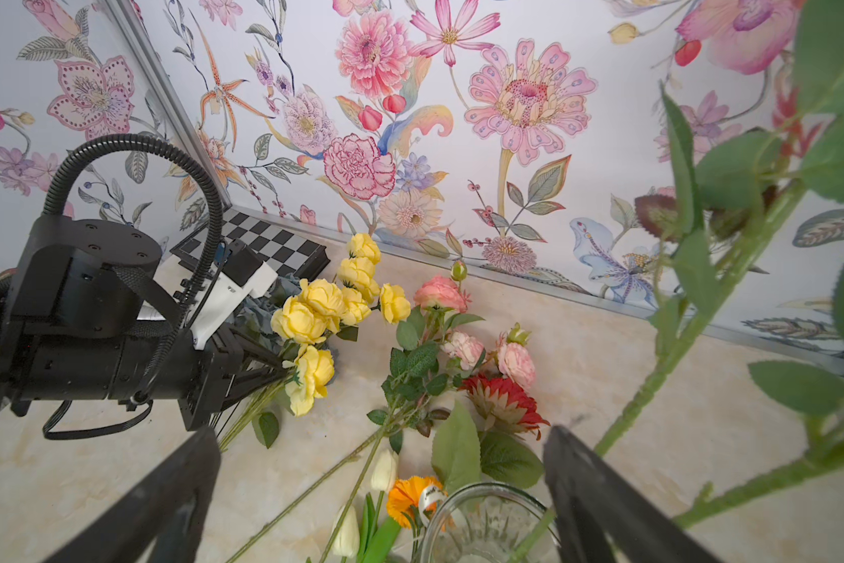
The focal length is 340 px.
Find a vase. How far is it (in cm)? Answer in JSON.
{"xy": [480, 524], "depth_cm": 23.5}
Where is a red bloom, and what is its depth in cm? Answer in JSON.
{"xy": [500, 400], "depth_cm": 40.6}
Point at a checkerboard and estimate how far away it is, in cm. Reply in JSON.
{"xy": [292, 254], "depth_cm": 67.6}
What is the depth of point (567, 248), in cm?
54.0
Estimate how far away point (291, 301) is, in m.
0.368
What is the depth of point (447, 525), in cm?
22.3
